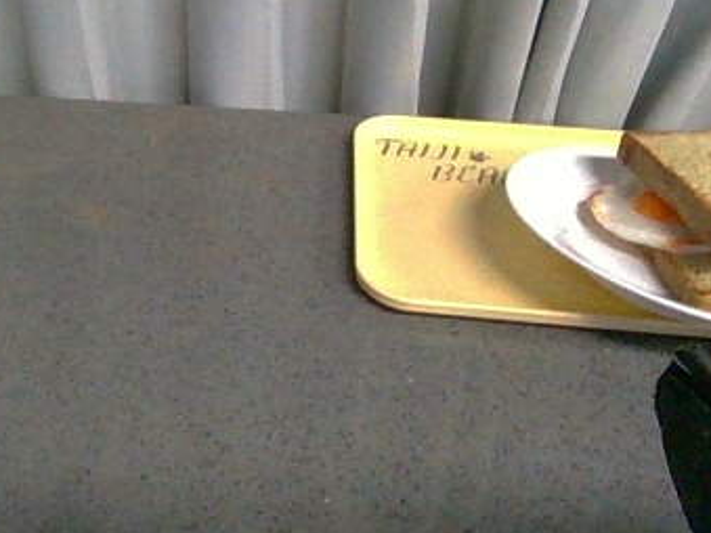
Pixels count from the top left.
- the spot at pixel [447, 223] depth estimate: 57 cm.
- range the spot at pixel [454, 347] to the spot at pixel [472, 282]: 6 cm.
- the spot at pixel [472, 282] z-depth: 52 cm.
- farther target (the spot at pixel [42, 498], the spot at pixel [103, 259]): The spot at pixel [103, 259].
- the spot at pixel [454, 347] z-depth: 47 cm.
